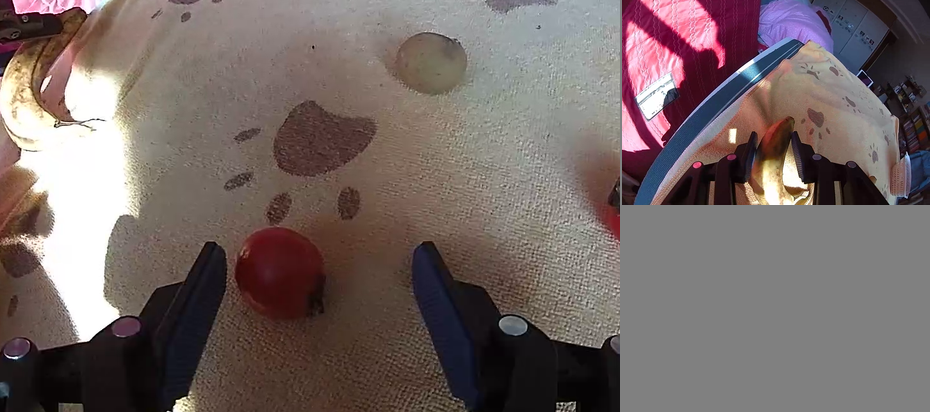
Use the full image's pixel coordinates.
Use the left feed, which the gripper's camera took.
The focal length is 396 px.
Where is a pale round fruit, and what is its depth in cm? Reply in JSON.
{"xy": [432, 64], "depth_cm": 15.1}
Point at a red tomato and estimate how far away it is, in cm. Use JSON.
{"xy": [279, 273], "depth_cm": 11.3}
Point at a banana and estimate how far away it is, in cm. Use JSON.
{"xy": [22, 97], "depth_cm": 19.7}
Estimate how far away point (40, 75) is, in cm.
21.5
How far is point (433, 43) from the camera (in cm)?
15.1
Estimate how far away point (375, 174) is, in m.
0.149
